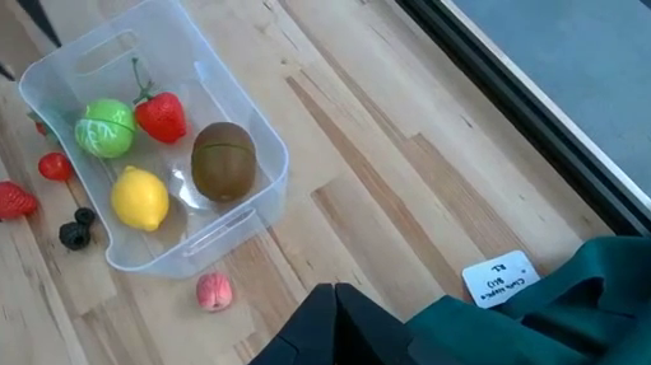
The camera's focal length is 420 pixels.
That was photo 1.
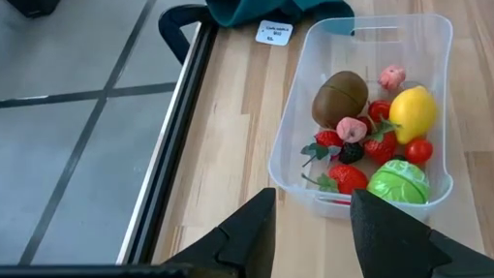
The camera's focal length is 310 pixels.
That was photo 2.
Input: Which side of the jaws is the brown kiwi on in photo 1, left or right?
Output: left
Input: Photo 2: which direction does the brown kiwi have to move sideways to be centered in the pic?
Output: left
